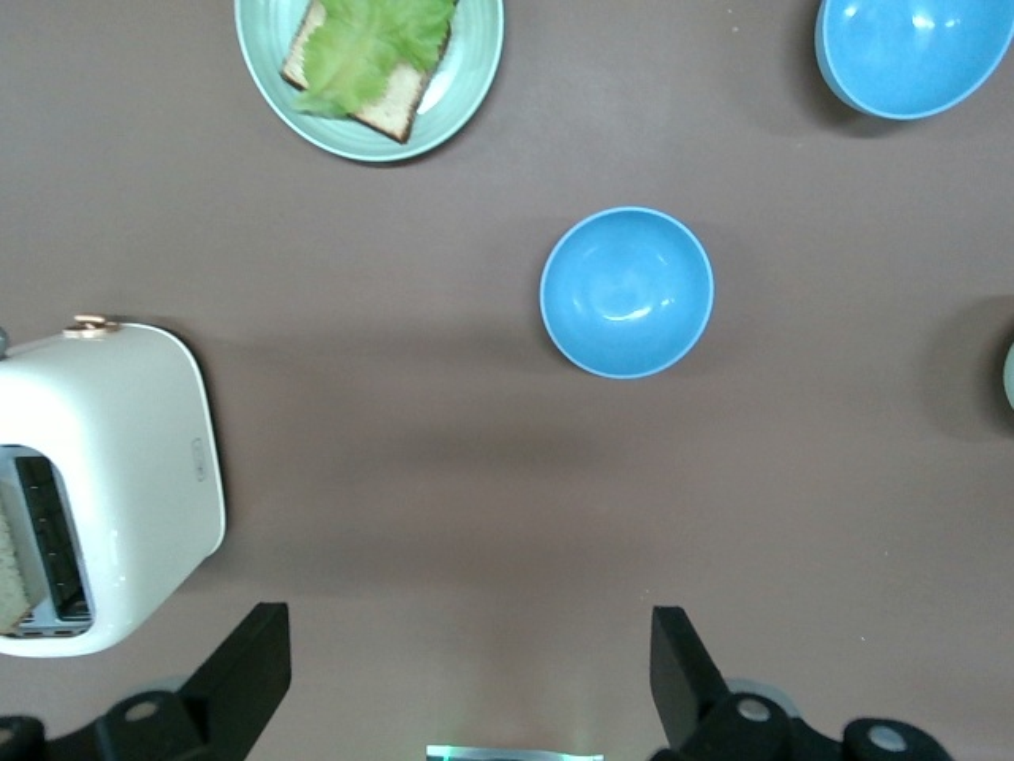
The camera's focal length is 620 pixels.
| the duller blue bowl @ (626, 290) real width | 13.6 centimeters. |
| the white toaster @ (119, 476) observed depth | 42.5 centimeters. |
| the green plate @ (476, 80) camera range | 47.3 centimeters. |
